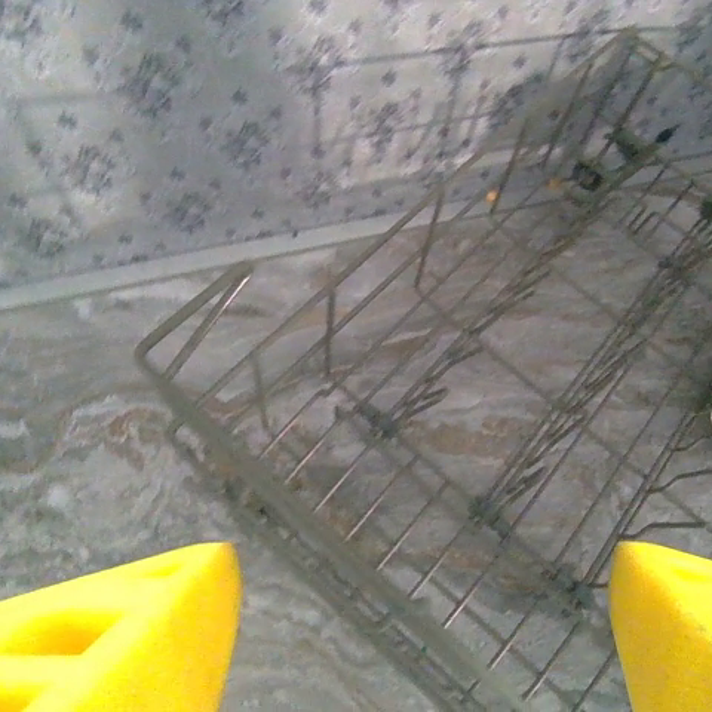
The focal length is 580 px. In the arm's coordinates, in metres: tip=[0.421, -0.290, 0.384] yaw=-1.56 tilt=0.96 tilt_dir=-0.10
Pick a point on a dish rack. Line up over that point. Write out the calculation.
Dish rack: at (476, 414)
Where the gripper would land: (345, 651)
Gap right in the picture: about 0.099 m
Gap up in the picture: about 0.183 m
Picture right, in the arm's axes = (cos(yaw), sin(yaw)) = (cos(-1.56), sin(-1.56)) = (0.011, -1.000)
Picture up, in the arm's axes = (-sin(yaw), cos(yaw)) = (1.000, 0.011)
Move = gap right * picture right + gap up * picture up = 0.099 * (0.011, -1.000) + 0.183 * (1.000, 0.011) = (0.184, -0.097) m
Target = tip + move = (0.421, -0.290) + (0.184, -0.097) = (0.605, -0.387) m
Length of the move = sqrt(0.184^2 + (-0.097)^2) = 0.208 m
Lined up before moving (within 0.02 m)? 0.208 >= 0.02, so no
